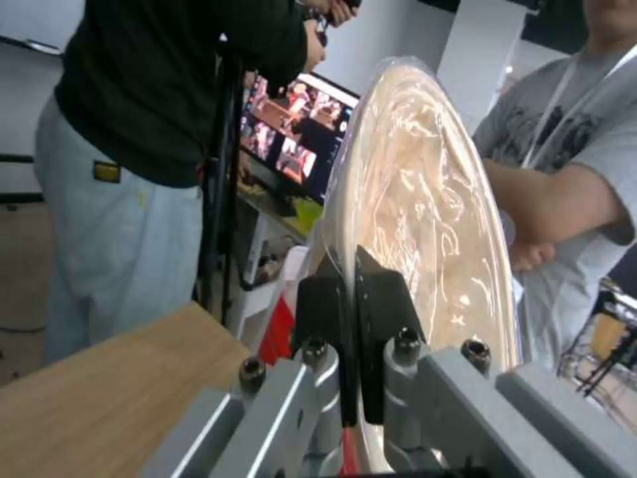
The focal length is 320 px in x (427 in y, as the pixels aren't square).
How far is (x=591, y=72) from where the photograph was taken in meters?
0.62

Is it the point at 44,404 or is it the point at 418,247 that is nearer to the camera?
the point at 418,247

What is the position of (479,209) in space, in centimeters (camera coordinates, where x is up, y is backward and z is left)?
(1.7, -21.0, -10.5)

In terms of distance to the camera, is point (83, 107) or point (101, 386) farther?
point (83, 107)

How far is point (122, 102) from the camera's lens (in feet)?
1.91

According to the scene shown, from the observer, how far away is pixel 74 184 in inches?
24.05

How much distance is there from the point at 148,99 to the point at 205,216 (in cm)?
35.3

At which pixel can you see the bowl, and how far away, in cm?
(424, 200), 20.1 cm

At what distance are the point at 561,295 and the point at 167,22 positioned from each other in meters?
0.81

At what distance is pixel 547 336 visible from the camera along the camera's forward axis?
2.039ft

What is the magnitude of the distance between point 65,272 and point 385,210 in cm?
74.7

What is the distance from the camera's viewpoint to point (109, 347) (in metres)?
0.49

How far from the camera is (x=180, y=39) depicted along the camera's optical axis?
23.31 inches

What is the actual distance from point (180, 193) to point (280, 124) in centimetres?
72.0

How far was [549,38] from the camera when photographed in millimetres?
4380

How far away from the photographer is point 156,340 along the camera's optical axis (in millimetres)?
538

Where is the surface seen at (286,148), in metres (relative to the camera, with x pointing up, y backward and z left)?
(0.295, -1.325, 0.125)
